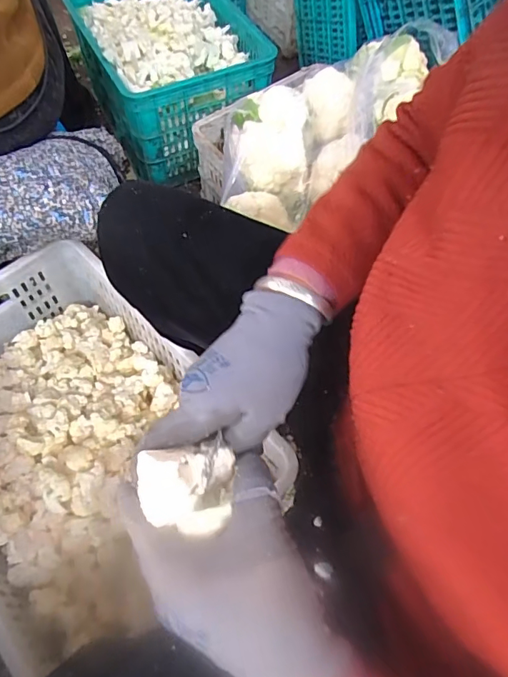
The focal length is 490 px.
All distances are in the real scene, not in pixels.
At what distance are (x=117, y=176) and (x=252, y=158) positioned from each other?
0.729 ft

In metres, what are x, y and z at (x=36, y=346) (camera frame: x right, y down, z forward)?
(-0.360, 0.011, 0.782)

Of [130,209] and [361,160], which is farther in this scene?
[130,209]

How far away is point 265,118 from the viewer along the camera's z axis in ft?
2.341

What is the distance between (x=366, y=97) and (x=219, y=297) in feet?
1.361

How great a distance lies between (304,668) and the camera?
25.0 cm

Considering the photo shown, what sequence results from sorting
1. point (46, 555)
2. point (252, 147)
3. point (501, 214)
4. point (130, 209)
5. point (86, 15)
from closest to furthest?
point (501, 214)
point (130, 209)
point (46, 555)
point (252, 147)
point (86, 15)

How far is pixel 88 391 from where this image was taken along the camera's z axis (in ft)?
2.377

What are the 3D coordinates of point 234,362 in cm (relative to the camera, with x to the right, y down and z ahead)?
(-1.4, 1.4, 32.4)

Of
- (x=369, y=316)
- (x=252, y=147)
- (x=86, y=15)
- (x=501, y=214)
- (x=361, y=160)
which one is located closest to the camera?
(x=501, y=214)

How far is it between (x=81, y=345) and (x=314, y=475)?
48.3 cm

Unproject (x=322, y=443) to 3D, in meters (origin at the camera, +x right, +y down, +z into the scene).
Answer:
(0.054, 0.083, 0.414)

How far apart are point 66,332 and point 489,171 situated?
716mm

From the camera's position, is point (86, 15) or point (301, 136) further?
point (86, 15)

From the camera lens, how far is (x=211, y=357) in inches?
13.18

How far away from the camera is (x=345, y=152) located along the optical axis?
70.8cm

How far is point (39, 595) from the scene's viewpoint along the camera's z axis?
57.8 centimetres

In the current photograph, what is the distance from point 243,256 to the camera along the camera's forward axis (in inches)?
19.40

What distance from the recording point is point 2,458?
643 millimetres

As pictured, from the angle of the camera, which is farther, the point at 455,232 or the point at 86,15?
the point at 86,15

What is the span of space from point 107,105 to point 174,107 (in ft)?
0.792

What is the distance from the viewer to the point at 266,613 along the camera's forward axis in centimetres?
25.9

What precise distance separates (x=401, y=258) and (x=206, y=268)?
0.281 meters
